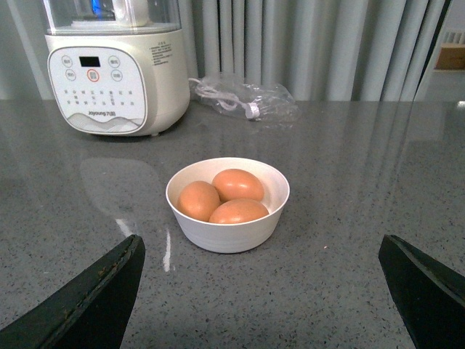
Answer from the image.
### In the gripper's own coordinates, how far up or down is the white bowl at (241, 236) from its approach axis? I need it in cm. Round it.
down: 9

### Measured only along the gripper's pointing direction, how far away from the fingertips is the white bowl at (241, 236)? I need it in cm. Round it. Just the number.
11

